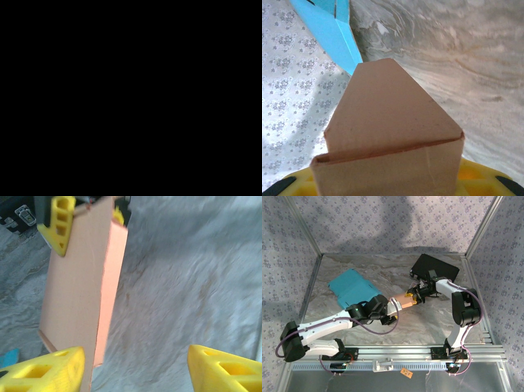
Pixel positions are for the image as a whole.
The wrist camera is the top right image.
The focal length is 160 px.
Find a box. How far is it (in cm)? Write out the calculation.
Location: (389, 122)
Opposite edges: (326, 127), (459, 127)
Span in pixels = 459 - 326 = 133 px
Actual span: about 4.5 cm
Distance = focal length * actual span / span in pixels = 160 * 4.5 / 133 = 5.4 cm
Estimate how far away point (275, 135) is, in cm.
65.4
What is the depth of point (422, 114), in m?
0.06
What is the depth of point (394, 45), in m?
0.21
